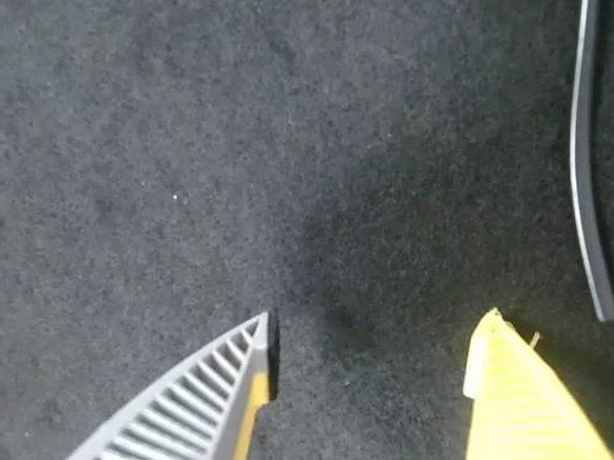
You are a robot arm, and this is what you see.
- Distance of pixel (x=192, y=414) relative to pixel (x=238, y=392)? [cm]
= 1.0
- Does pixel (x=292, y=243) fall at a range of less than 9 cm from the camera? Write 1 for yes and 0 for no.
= 0
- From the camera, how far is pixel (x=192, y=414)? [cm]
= 9.4
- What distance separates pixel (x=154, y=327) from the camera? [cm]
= 14.8
